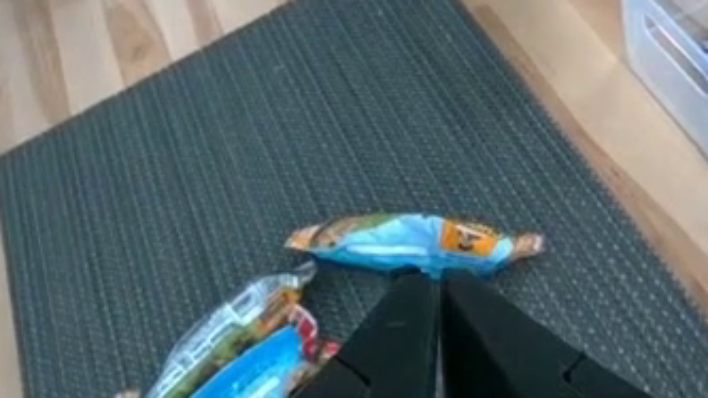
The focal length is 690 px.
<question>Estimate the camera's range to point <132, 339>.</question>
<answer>Roughly 41.7cm.</answer>
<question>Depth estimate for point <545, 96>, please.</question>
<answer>Roughly 41.9cm.</answer>
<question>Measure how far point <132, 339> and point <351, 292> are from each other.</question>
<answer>Roughly 13.6cm.</answer>
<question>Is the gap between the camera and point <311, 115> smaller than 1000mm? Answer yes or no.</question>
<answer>Yes.</answer>
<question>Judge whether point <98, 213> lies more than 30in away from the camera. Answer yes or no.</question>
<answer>No.</answer>
